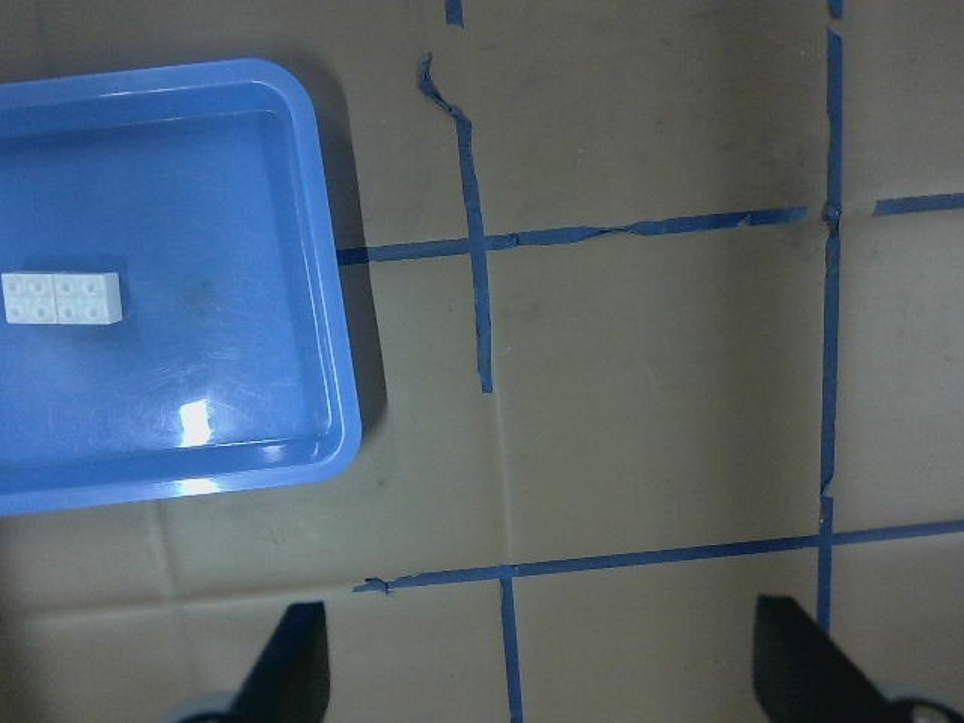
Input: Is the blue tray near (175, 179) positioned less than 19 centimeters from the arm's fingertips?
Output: No
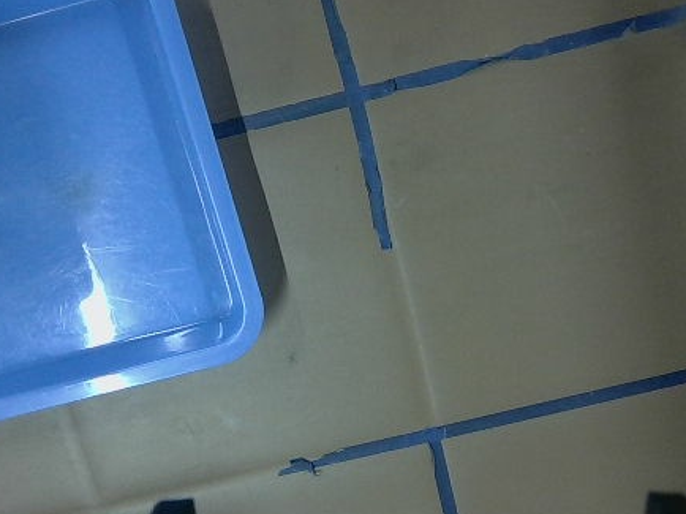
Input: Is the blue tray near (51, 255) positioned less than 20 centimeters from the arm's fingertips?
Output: No
